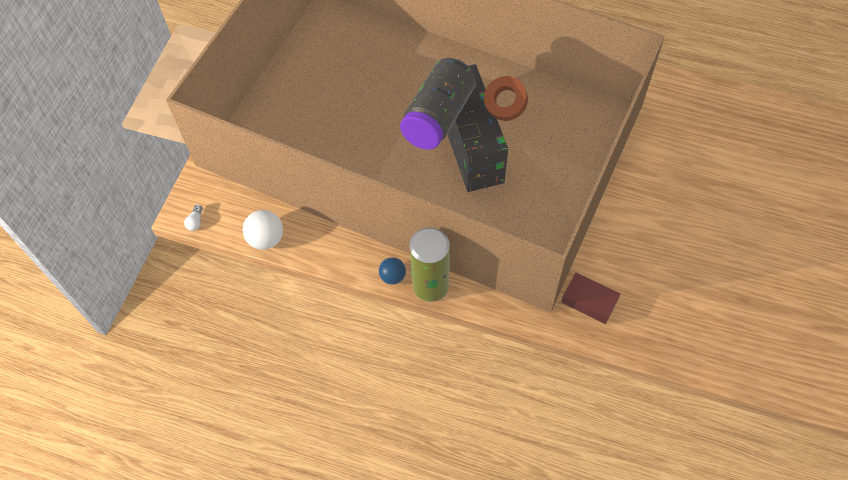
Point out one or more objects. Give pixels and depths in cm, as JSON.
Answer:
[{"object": "jar", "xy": [438, 103], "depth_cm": 124.0}, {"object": "box", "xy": [478, 142], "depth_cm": 129.8}]

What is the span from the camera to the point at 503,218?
134.9cm

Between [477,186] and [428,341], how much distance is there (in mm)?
677

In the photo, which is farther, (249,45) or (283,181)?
(249,45)

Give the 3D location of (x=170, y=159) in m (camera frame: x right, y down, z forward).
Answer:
(-0.583, -0.185, 2.055)

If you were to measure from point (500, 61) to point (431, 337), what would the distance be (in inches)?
27.95

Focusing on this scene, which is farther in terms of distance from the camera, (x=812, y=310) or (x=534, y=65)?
(x=534, y=65)

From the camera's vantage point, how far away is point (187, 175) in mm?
1401

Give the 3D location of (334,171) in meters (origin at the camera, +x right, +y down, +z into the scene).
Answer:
(-0.121, -0.093, 1.210)

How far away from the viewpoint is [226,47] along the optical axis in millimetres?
1350

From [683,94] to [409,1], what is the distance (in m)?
0.47

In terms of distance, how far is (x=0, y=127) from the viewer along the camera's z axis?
145.2cm

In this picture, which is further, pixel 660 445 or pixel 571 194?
pixel 660 445

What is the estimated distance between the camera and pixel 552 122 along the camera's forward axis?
1.43 m

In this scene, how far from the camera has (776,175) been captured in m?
1.38

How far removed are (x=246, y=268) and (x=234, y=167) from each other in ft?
2.43

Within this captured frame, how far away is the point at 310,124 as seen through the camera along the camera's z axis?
1438 mm

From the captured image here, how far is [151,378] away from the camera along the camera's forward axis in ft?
6.36
